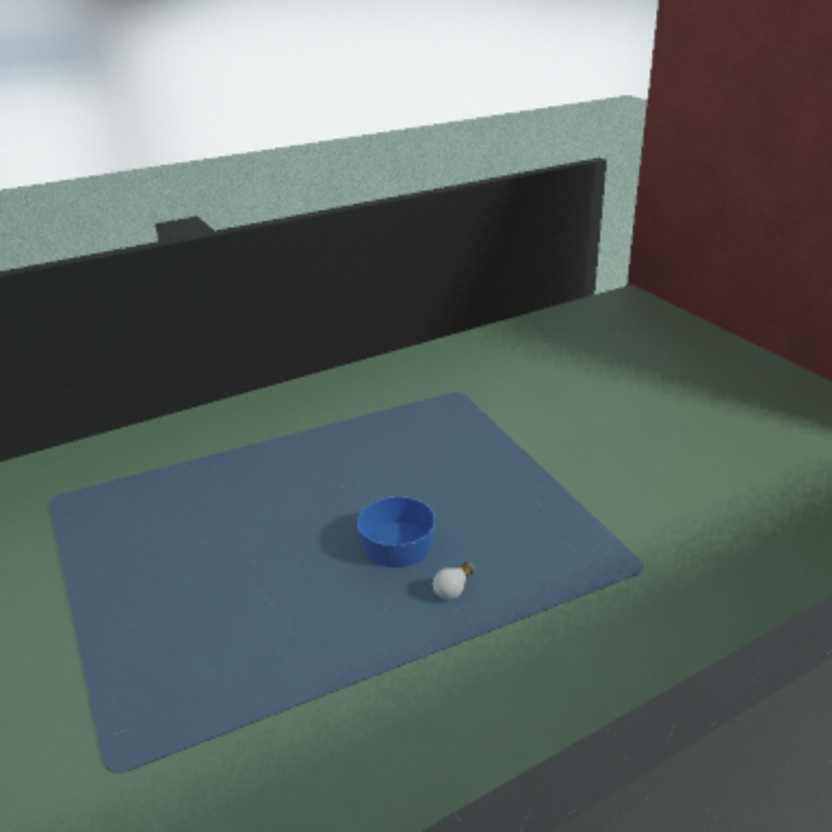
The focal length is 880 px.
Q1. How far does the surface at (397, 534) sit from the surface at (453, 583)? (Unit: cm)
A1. 11.9 cm.

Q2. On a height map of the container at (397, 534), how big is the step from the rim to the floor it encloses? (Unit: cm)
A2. 3.0 cm.

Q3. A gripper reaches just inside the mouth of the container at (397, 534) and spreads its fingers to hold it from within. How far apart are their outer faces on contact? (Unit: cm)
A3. 7.8 cm.

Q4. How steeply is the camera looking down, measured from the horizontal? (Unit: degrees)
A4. 31 degrees.

